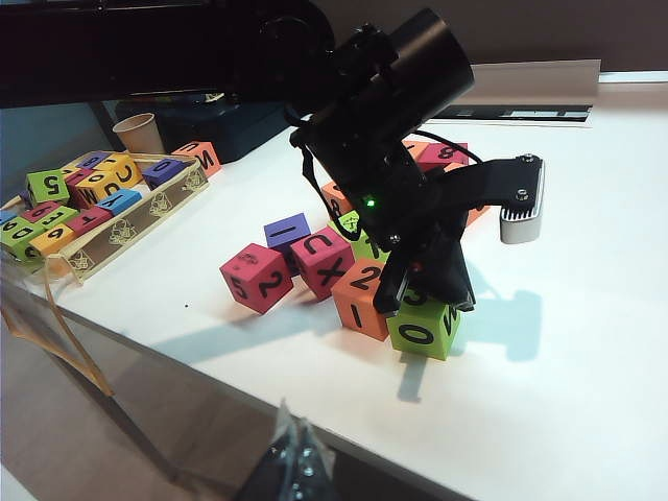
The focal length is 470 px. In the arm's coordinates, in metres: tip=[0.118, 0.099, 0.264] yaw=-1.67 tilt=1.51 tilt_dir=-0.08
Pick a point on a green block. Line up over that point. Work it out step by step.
Green block: pixel (423, 329)
Going straight down, the gripper lands: below the image
Error right in the image ≈ 0.027 m
Error up in the image ≈ 0.228 m
Image right, in the arm's axes = (cos(yaw), sin(yaw)) = (cos(-1.67), sin(-1.67)) = (-0.099, -0.995)
Image up, in the arm's axes = (-sin(yaw), cos(yaw)) = (0.995, -0.099)
Move = error right × image right + error up × image up = 0.027 × (-0.099, -0.995) + 0.228 × (0.995, -0.099) = (0.224, -0.049) m
Target = tip + move = (0.118, 0.099) + (0.224, -0.049) = (0.342, 0.050) m
Distance to move = √(0.224² + (-0.049)²) = 0.229 m
Already lined up (within 0.02 m)? 0.229 ≥ 0.02, so no
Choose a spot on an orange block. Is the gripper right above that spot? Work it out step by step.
Orange block: pixel (360, 297)
Going straight down, the gripper lands: below the image
Error right in the image ≈ -0.023 m
Error up in the image ≈ 0.264 m
Image right, in the arm's axes = (cos(yaw), sin(yaw)) = (cos(-1.67), sin(-1.67)) = (-0.099, -0.995)
Image up, in the arm's axes = (-sin(yaw), cos(yaw)) = (0.995, -0.099)
Move = error right × image right + error up × image up = -0.023 × (-0.099, -0.995) + 0.264 × (0.995, -0.099) = (0.265, -0.003) m
Target = tip + move = (0.118, 0.099) + (0.265, -0.003) = (0.383, 0.096) m
Distance to move = √(0.265² + (-0.003)²) = 0.265 m
Lined up (within 0.02 m)? 0.265 ≥ 0.02, so no
